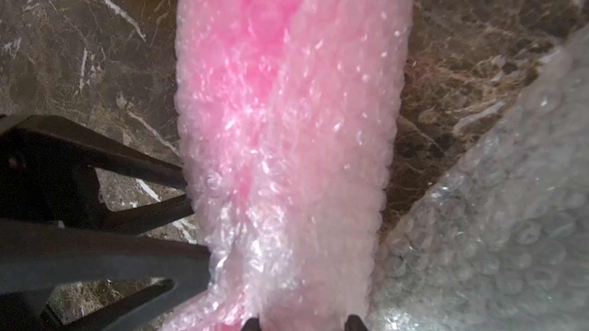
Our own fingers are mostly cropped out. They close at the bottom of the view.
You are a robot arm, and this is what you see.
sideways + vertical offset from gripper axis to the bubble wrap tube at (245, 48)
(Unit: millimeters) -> 19 mm to the left; 89 mm up
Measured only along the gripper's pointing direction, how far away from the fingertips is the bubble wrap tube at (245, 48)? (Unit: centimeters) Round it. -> 3 cm
